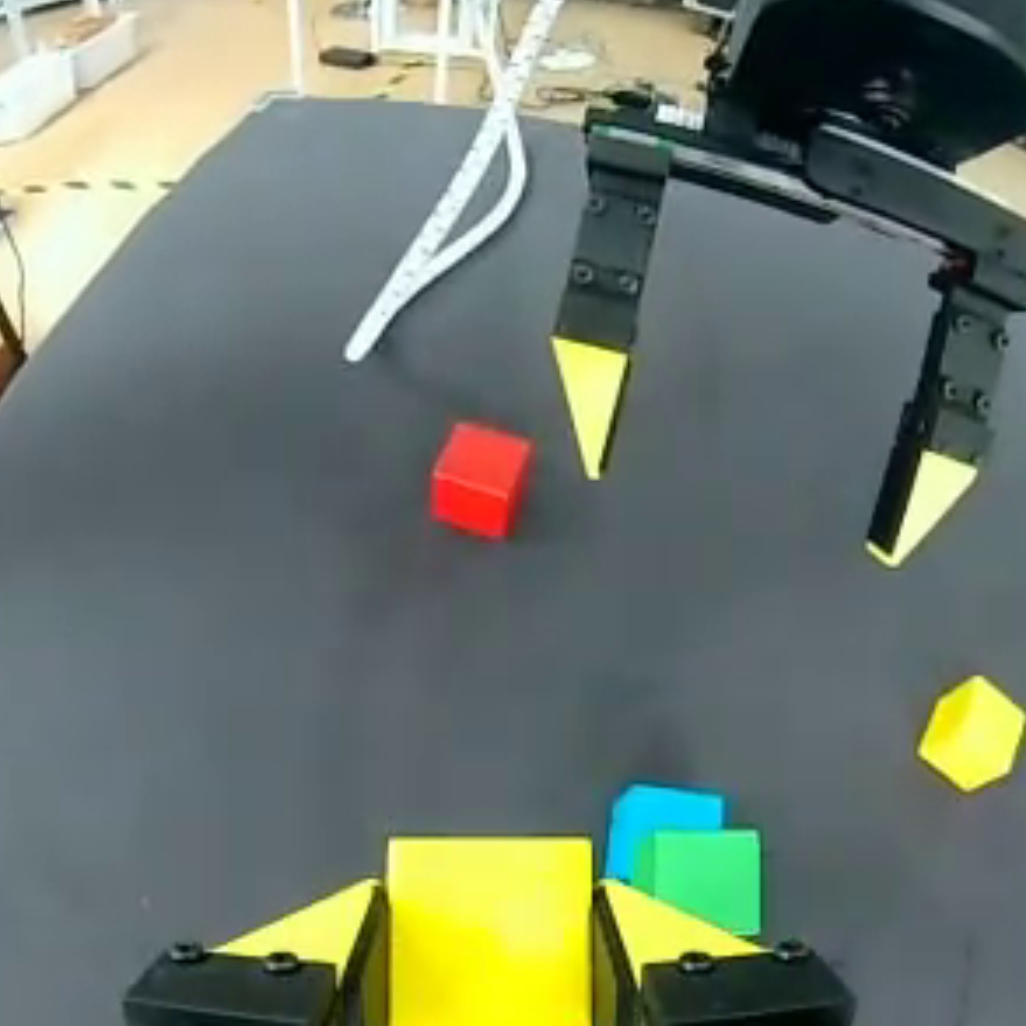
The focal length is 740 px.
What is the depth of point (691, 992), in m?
0.073
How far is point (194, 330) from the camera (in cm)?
33.8
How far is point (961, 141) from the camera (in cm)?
12.7
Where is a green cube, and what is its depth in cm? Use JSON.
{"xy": [698, 873], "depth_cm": 18.5}
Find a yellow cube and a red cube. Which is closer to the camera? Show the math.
Yellow cube: pixel (971, 737), depth ≈ 24.7 cm
Red cube: pixel (481, 470), depth ≈ 27.5 cm
Comparison: 24.7 < 27.5
Answer: yellow cube
